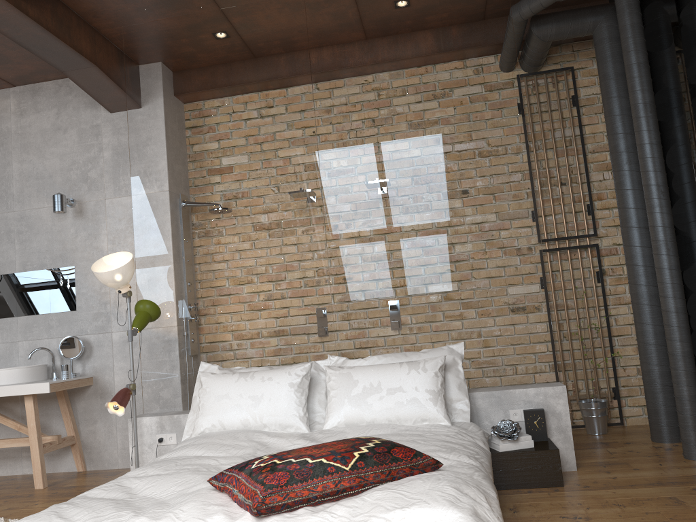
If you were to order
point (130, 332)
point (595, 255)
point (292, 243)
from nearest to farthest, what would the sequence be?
point (130, 332), point (292, 243), point (595, 255)

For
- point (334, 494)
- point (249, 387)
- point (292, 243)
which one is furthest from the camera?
point (292, 243)

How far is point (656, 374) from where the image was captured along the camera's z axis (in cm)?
406

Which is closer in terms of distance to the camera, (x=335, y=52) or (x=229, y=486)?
(x=229, y=486)

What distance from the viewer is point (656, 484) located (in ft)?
10.3

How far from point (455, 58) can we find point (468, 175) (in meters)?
0.82

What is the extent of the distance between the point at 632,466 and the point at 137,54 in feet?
14.3

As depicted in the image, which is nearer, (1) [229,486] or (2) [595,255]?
(1) [229,486]

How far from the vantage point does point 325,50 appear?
4265 mm

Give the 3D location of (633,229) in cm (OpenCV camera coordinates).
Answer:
(198, -22, 417)

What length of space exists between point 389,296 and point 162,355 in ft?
5.43

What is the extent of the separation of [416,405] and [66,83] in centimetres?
420

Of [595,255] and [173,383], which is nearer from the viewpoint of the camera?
[173,383]

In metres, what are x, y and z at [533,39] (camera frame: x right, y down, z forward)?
(1.39, -1.65, 4.51)

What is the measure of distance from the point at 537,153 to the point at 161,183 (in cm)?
296

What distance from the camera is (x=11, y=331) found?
5.15 metres

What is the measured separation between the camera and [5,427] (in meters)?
5.08

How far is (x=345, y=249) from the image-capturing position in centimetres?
410

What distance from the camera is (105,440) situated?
16.2ft

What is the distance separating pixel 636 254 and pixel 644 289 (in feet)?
0.80

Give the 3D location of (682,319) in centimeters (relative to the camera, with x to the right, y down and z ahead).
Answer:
(200, 35, 361)

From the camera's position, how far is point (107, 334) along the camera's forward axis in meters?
5.01

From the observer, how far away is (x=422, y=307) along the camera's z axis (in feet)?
13.1
